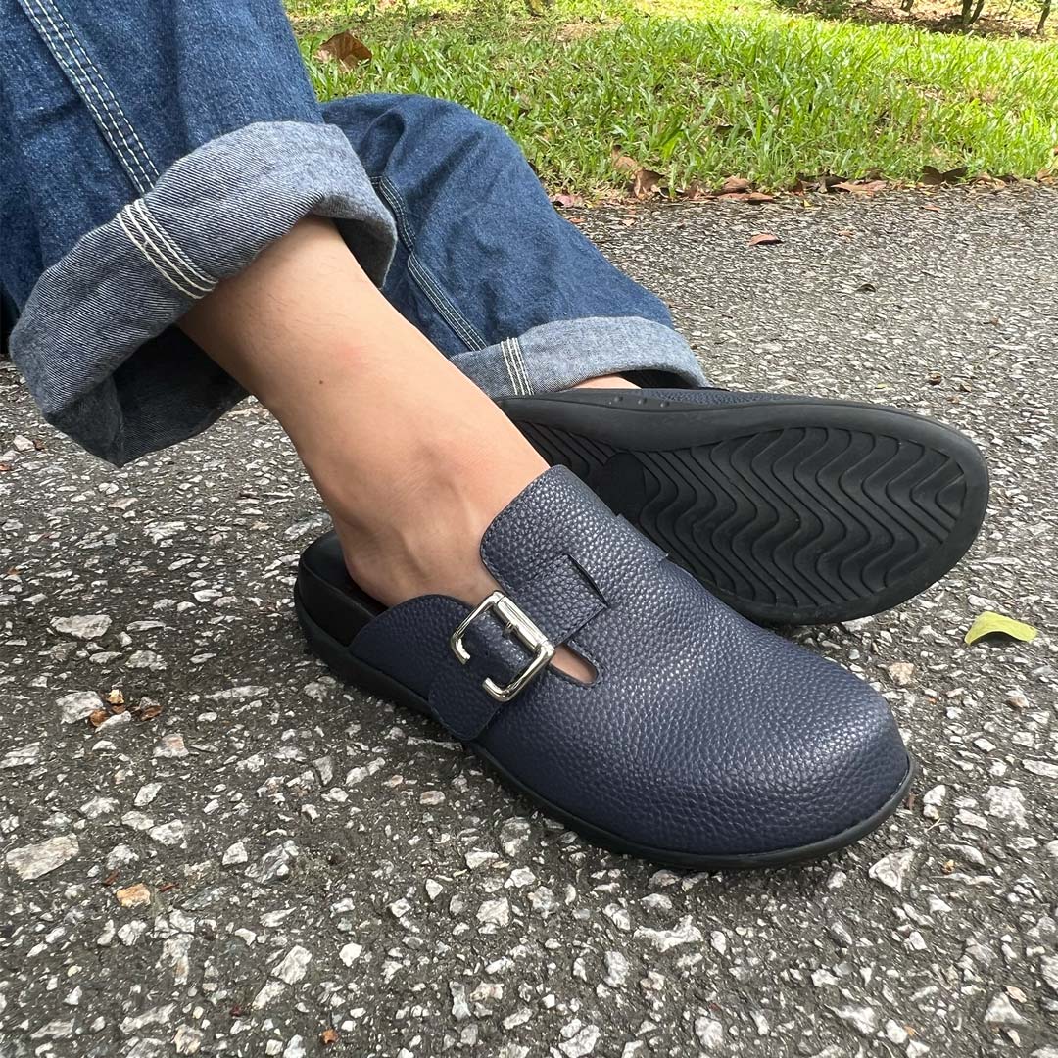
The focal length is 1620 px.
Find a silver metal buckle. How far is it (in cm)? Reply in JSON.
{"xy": [519, 631], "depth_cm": 62.8}
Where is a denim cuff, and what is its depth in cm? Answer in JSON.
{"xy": [172, 271], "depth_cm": 60.6}
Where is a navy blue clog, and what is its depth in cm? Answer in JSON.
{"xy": [650, 700], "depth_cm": 62.4}
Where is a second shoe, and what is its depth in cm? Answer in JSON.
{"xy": [776, 490], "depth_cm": 71.9}
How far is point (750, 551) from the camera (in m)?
0.732
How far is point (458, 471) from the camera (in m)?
0.650
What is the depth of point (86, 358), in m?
0.632
